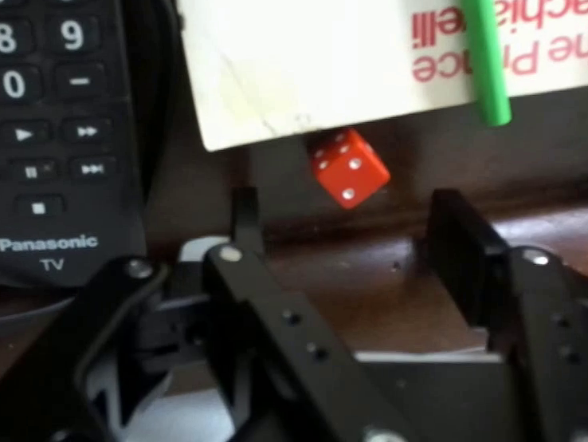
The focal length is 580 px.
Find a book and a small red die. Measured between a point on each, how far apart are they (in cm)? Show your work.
Book: pixel (310, 20), depth ≈ 15.2 cm
Small red die: pixel (350, 169), depth ≈ 16.4 cm
Gap in the image plane ≈ 4.1 cm
Depth gap = 16.4 − 15.2 = 1.2 cm
Distance = √(gap in the image plane² + depth gap²) = √(4.1² + 1.2²) = 4.3 cm
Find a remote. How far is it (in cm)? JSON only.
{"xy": [23, 108], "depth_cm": 13.7}
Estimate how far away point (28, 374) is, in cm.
8.9
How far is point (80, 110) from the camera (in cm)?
13.8
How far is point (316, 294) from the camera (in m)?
0.176
